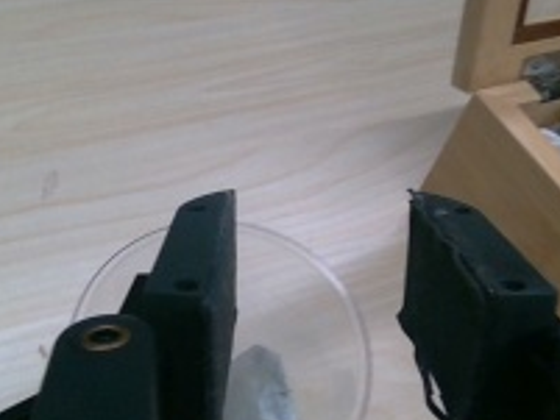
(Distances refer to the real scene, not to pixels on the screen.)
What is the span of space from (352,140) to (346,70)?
2.28 inches

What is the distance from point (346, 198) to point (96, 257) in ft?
0.398

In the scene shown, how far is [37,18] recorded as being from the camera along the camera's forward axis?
34.5 cm

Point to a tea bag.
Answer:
(254, 415)

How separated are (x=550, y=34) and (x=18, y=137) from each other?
244mm

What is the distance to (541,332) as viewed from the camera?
0.075 meters

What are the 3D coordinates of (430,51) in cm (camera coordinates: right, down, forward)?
(9.6, -10.1, 38.7)

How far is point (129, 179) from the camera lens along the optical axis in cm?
28.3

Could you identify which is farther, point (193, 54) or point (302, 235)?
point (193, 54)

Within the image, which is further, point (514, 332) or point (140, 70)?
point (140, 70)

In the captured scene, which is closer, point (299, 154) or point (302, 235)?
point (302, 235)

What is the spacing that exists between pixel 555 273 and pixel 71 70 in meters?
0.256

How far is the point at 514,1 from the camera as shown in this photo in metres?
0.235

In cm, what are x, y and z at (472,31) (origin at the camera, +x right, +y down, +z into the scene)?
(7.6, -7.0, 23.9)

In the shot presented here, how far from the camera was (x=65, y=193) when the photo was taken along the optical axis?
273mm

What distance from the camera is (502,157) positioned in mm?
241

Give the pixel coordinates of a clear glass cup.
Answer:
(316,337)

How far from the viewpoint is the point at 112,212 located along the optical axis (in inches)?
10.63

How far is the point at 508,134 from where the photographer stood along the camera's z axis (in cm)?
23.5
